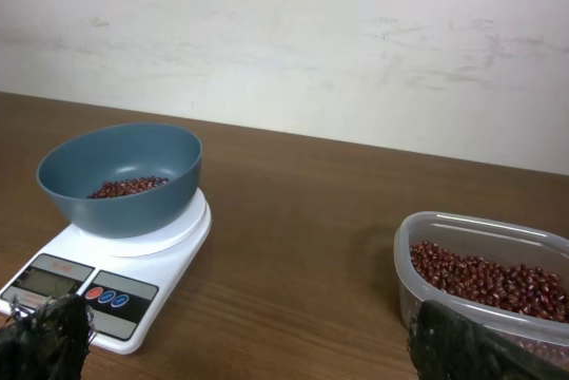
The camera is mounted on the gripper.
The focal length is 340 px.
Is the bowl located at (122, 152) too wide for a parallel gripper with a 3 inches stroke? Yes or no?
yes
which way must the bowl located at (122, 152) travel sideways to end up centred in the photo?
right
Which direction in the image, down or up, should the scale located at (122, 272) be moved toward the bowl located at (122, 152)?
up
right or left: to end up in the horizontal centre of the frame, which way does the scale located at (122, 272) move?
right
